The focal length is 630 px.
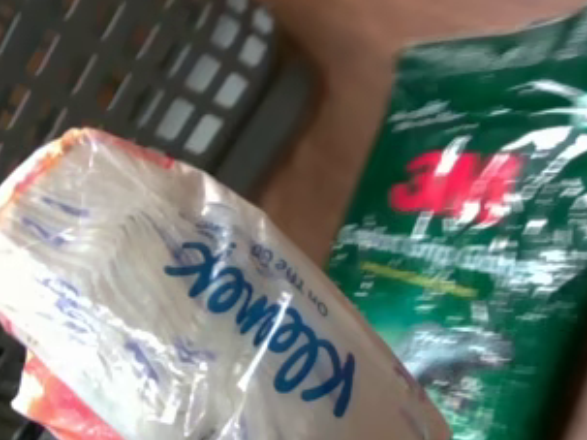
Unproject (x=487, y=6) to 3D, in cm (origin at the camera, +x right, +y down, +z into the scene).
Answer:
(9.6, -10.6, 31.7)

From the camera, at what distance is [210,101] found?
0.389 m

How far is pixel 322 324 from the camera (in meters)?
0.080

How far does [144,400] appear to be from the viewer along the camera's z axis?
0.245ft

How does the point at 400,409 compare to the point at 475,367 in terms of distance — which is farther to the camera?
the point at 475,367

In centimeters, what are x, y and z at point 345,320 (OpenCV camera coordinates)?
(0.7, 1.3, 8.3)

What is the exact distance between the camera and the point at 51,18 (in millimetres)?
330

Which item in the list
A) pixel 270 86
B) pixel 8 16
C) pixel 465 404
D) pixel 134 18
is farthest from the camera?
pixel 270 86

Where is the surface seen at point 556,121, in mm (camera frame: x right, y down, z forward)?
(95, -36, 232)

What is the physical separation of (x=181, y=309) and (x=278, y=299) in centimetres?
1.2

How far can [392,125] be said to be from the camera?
0.306 m

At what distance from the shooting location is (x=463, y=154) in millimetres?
260

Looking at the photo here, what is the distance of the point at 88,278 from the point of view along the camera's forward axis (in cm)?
7.8

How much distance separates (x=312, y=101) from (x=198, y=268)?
35.1 centimetres

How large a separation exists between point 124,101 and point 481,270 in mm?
233

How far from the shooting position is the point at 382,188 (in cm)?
29.2

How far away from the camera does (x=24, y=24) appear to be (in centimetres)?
32.6

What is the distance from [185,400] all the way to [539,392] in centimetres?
15.9

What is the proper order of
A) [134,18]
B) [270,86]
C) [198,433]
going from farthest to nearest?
[270,86] > [134,18] > [198,433]

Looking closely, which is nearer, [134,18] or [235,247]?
[235,247]

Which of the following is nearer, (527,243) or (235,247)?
(235,247)

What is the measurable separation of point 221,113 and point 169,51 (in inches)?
2.04

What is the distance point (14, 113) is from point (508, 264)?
0.908 ft
